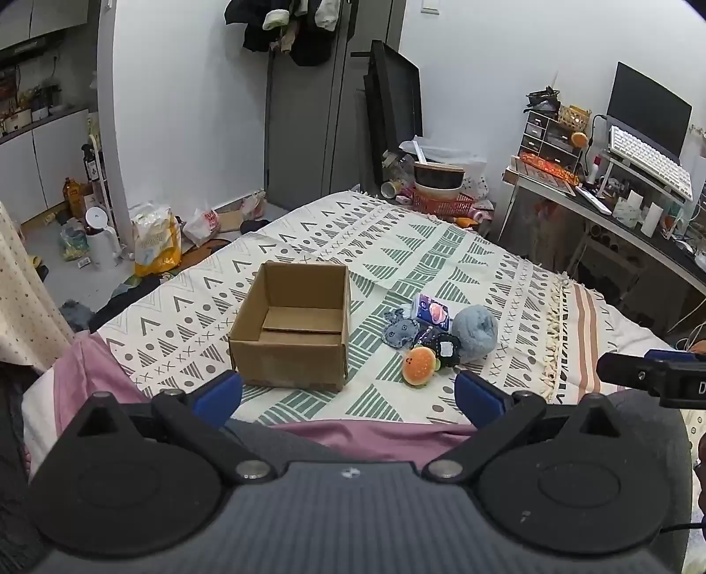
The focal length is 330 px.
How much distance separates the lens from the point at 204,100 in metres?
1.28

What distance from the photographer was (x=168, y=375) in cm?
45.2

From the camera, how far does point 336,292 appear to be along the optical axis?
58.0 cm

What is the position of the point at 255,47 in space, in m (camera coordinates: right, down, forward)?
(-0.463, -1.215, 1.230)

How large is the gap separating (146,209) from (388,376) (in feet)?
4.18

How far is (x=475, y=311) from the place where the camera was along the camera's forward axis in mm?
510

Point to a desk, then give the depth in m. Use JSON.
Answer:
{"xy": [599, 215], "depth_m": 0.655}

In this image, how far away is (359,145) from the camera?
3.405 feet

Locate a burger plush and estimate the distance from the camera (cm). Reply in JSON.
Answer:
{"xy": [419, 365], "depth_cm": 46.5}

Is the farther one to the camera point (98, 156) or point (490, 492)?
point (98, 156)

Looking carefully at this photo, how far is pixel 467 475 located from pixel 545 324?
696 millimetres

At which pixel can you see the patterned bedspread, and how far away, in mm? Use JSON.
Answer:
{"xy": [397, 247], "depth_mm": 790}

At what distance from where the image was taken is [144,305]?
0.55 m

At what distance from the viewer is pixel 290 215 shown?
87.8 cm

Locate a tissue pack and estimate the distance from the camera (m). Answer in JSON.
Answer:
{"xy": [431, 311], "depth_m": 0.553}

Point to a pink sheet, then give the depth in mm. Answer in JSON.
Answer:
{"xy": [371, 435], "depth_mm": 389}

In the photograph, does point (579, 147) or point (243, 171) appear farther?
point (243, 171)

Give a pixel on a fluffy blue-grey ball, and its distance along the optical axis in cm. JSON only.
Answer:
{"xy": [477, 329], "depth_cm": 49.4}

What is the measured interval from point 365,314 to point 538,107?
3.163 ft

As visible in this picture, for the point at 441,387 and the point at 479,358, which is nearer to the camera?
the point at 441,387

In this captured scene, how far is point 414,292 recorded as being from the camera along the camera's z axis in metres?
0.64

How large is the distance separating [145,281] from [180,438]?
125.4cm

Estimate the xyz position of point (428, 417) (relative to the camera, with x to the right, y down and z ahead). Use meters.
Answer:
(0.111, 0.173, 0.430)
